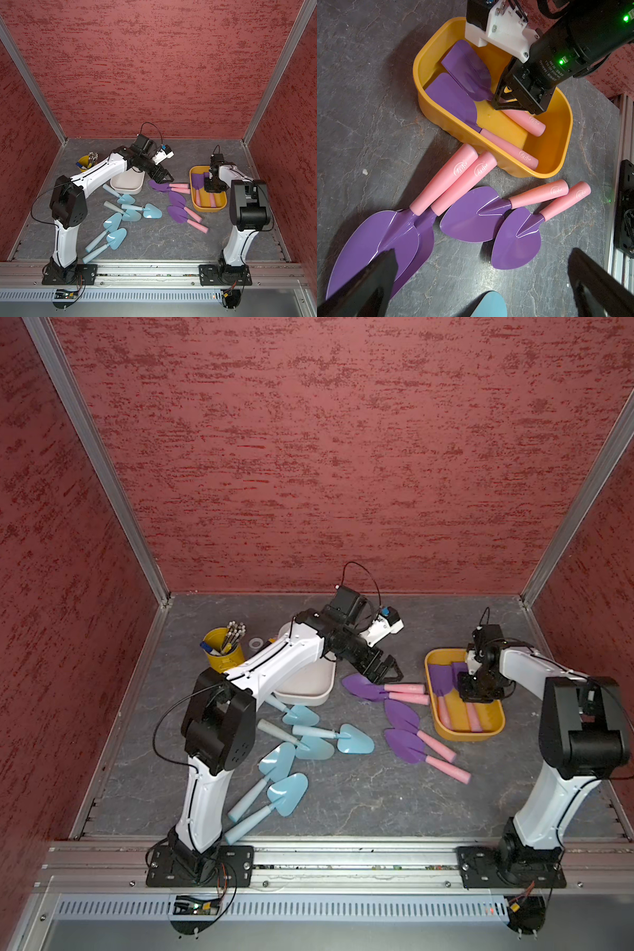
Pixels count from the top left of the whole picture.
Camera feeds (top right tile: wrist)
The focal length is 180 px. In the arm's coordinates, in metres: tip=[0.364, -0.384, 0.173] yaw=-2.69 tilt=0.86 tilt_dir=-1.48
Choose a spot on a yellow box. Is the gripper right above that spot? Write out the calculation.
Yellow box: at (555, 148)
Where the gripper would land: (435, 235)
Error right in the image: about 0.178 m
Error up in the image: about 0.122 m
Image right, in the arm's axes = (cos(yaw), sin(yaw)) = (cos(-2.69), sin(-2.69)) = (-0.900, -0.436)
Image up, in the arm's axes = (-sin(yaw), cos(yaw)) = (0.436, -0.900)
Move = error right * image right + error up * image up = 0.178 * (-0.900, -0.436) + 0.122 * (0.436, -0.900) = (-0.107, -0.187) m
Goal = tip + move = (0.364, -0.384) + (-0.107, -0.187) = (0.257, -0.571) m
Length of the move = sqrt((-0.107)^2 + (-0.187)^2) = 0.215 m
Lined up (within 0.02 m)? 0.215 >= 0.02, so no
